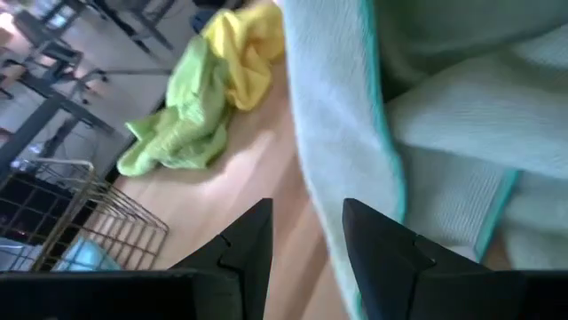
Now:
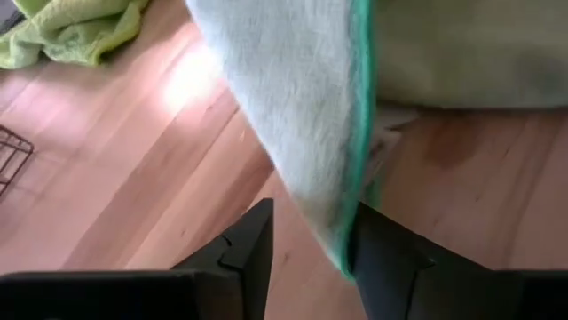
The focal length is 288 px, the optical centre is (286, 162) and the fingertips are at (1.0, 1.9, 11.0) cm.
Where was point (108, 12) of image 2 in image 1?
[206, 133]
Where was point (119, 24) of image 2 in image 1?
[214, 139]
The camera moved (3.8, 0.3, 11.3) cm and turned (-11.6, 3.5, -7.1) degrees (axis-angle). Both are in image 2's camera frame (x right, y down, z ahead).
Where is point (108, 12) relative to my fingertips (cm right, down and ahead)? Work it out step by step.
Same point in image 1: (206, 133)
Lens distortion: small
With the camera's turn undone = (206, 133) rotated by (11.6, -3.5, 7.1) degrees = (191, 59)
Parallax in x = 191 - 108 = 83 px
Pixels from centre = 191 - 286 = -95 px
Depth = (focal length · move right - pixels from centre · move ahead) / parallax = (288 · 3.8 - (-95) · 11.3) / 83 = (1094.4 - (-1073.5)) / 83 = 2167.9 / 83 = 26.1 cm
Right of the camera ≈ -16.4 cm
Down from the camera ≈ -13.8 cm
Offset = (right, down, depth) - fingertips = (-16.4, -13.8, 26.1) - (1.0, 1.9, 11.0) = (-17.4, -15.7, 15.1) cm
Between the fingers? no
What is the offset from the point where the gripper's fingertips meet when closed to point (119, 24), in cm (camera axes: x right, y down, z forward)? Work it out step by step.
Same point in image 1: (214, 139)
Lens distortion: small
With the camera's turn undone = (214, 139) rotated by (11.6, -3.5, 7.1) degrees = (199, 67)
Parallax in x = 199 - 119 = 80 px
Pixels from centre = 199 - 286 = -87 px
Depth = (focal length · move right - pixels from centre · move ahead) / parallax = (288 · 3.8 - (-87) · 11.3) / 80 = (1094.4 - (-983.1)) / 80 = 2077.5 / 80 = 26.0 cm
Right of the camera ≈ -15.3 cm
Down from the camera ≈ -12.5 cm
Offset = (right, down, depth) - fingertips = (-15.3, -12.5, 26.0) - (1.0, 1.9, 11.0) = (-16.3, -14.4, 15.0) cm
Between the fingers? no
